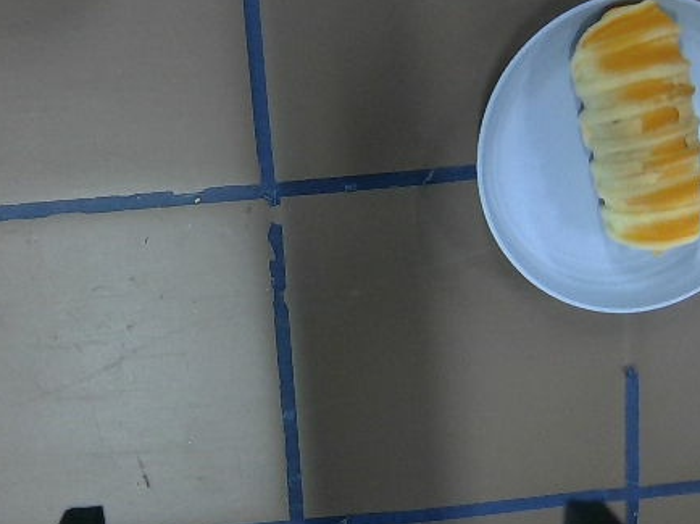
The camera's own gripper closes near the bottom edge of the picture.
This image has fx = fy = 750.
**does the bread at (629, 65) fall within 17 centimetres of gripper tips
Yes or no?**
no

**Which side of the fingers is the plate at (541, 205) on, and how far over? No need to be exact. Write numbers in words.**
right: sixteen centimetres

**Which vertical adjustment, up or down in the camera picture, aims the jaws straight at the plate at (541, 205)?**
up

